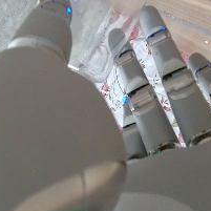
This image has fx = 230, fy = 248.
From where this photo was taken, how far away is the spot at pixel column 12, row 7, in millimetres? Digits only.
729
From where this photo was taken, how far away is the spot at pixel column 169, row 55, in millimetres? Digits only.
137
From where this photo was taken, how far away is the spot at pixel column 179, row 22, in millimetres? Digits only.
342
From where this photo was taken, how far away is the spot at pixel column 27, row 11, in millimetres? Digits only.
759
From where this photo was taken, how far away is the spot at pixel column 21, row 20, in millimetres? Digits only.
764
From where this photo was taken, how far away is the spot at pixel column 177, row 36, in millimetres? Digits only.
458
